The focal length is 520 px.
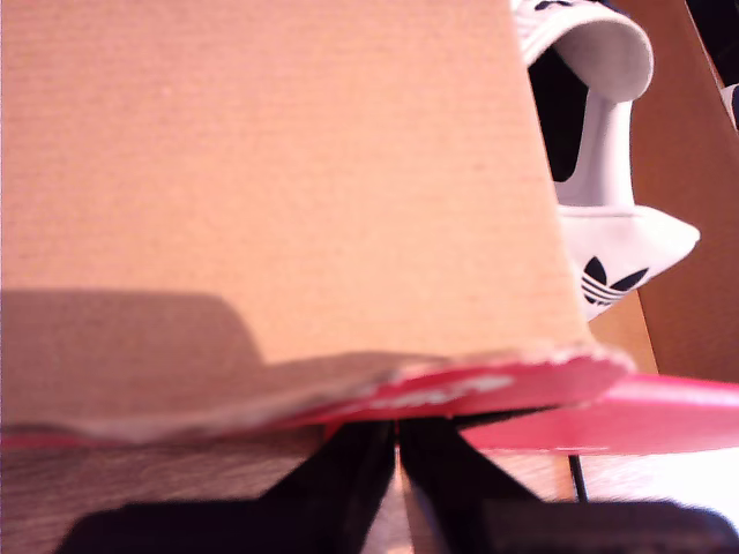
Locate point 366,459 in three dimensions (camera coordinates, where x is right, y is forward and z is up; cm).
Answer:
(-0.3, 9.2, -3.0)

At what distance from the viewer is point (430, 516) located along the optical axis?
8.7cm

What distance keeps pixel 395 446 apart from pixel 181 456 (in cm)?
8.7

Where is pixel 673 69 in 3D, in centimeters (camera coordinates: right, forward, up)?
(17.7, 31.9, 13.3)

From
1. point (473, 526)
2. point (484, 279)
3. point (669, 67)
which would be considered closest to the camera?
point (473, 526)

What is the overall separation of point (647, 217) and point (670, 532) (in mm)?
129

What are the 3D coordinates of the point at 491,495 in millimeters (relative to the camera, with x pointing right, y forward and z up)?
(16, 79, -31)

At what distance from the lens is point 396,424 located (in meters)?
0.113

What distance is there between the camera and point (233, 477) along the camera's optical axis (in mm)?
175

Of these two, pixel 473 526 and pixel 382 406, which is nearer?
pixel 473 526

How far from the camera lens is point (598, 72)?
0.206 metres

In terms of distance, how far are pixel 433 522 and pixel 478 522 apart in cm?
3.1

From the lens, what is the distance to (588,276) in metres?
0.172

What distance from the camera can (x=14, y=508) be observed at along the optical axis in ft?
0.469

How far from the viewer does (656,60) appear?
1.083 ft

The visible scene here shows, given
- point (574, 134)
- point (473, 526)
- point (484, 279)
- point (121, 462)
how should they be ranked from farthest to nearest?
point (574, 134) → point (121, 462) → point (484, 279) → point (473, 526)

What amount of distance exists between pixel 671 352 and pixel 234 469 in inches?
10.30

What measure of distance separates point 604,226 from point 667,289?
0.607 ft

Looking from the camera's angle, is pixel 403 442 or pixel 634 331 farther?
pixel 634 331

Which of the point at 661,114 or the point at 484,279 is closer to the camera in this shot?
the point at 484,279

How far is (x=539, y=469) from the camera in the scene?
9.57 inches

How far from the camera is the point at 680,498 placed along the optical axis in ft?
0.938

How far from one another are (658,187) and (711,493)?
0.600ft
